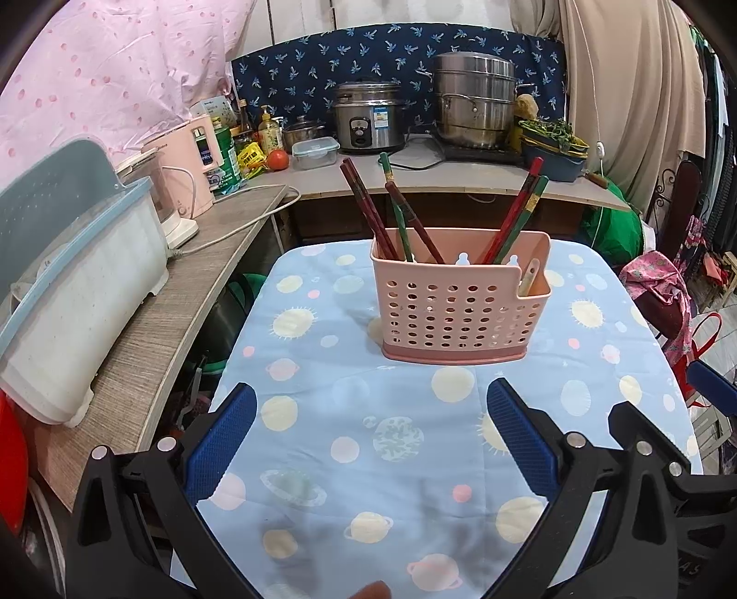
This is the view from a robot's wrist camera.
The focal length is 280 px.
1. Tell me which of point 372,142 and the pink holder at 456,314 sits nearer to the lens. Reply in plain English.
The closer one is the pink holder at 456,314.
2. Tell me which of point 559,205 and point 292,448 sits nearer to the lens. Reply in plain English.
The closer one is point 292,448.
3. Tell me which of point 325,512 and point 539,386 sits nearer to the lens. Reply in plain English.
The closer one is point 325,512.
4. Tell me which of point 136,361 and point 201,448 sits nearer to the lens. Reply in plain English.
The closer one is point 201,448.
